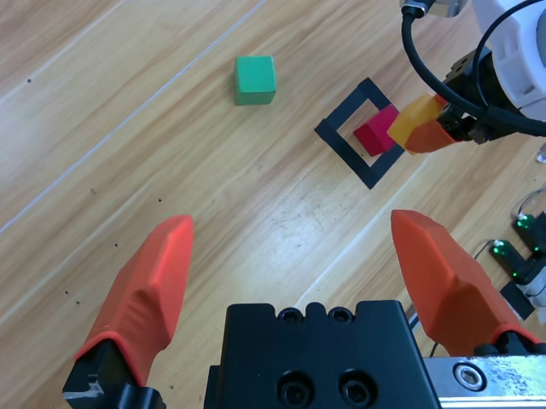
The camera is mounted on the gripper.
### If the gripper were lined up over the red cube at x=372, y=135 but meant to reach the green cube at x=254, y=72, which way should it shift in the image, left or right?
left

### After turning the picture upside down, would the green cube at x=254, y=72 end up nearer the bottom edge than the red cube at x=372, y=135?
yes

